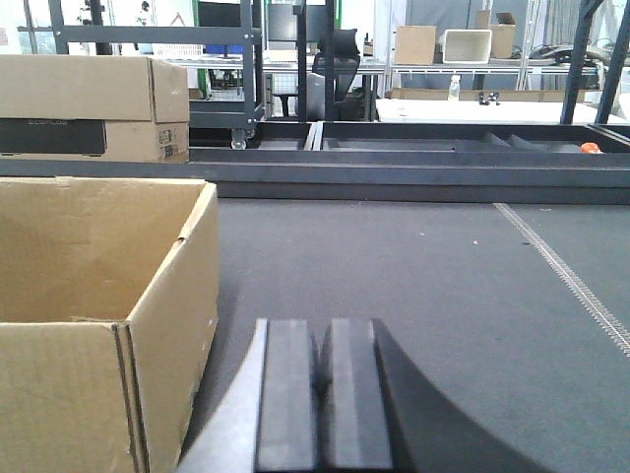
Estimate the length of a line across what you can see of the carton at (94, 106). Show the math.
Physical size ≈ 21.4 cm
Edges: (93, 159), (95, 56)
Size in the image = √((95 − 93)² + (159 − 56)²) = 103 px
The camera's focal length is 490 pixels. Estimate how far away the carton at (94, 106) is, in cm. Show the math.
Distance from the camera = focal length × physical size / size in the image = 490 × 21.4 / 103 = 101.8 cm
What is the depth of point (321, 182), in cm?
102.8
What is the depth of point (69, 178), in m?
0.58
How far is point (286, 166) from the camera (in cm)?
101.6
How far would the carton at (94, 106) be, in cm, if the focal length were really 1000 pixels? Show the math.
Distance from the camera = focal length × physical size / size in the image = 1000 × 21.4 / 103 = 207.8 cm
